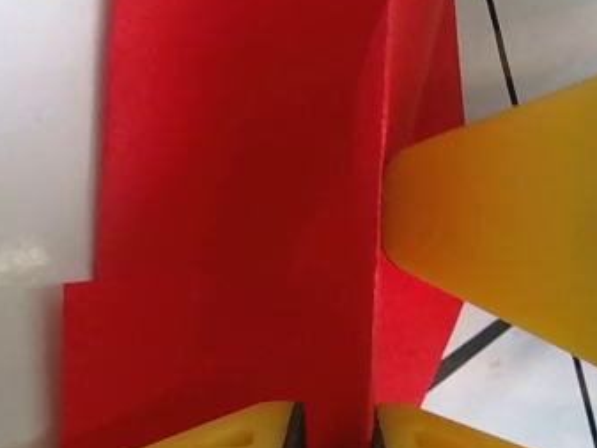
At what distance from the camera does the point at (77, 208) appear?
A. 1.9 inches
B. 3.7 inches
B

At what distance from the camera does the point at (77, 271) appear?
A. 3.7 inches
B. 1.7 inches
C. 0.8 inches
A

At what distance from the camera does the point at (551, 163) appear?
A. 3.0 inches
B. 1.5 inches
A

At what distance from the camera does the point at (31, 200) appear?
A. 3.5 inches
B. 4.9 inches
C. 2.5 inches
A

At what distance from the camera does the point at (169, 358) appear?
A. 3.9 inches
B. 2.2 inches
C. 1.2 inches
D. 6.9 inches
A

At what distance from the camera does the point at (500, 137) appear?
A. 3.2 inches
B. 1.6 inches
A

